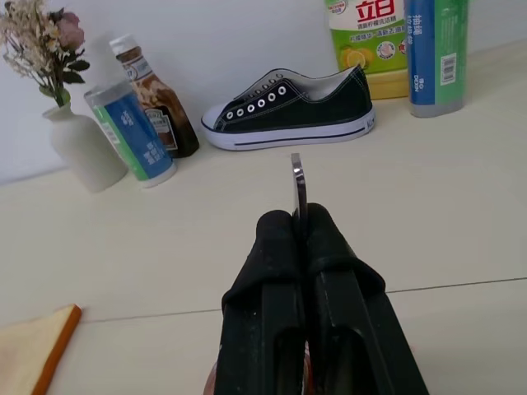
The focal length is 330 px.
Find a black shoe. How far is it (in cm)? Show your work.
Position in the image: (290, 109)
Endpoints: (284, 69), (290, 144)
Size in pixels = √((290 − 284)² + (144 − 69)²) = 75 px
Real size ≈ 9.9 cm
Depth = focal length × real size ÷ size in pixels = 330 × 9.9 ÷ 75 = 43.6 cm
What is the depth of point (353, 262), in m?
0.067
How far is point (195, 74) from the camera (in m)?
0.557
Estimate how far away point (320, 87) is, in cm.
42.5
